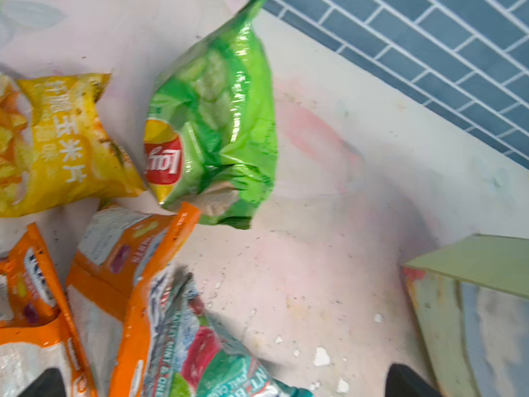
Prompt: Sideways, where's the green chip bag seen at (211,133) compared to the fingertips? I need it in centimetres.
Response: left by 1.2

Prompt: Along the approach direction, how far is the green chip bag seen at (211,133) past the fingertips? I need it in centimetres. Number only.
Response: 20.1

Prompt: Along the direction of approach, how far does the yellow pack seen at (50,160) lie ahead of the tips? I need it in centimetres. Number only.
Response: 17.8

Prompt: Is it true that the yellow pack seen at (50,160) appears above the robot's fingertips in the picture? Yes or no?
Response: Yes

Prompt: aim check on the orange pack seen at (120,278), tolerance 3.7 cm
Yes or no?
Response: No

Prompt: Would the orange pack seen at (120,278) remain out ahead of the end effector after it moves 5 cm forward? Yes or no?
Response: Yes

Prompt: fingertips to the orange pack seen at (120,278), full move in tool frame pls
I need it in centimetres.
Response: left by 6.3, then down by 5.5, then forward by 9.6

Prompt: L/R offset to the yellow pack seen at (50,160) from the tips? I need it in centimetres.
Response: left by 13.6

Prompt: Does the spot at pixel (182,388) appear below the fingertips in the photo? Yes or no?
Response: Yes

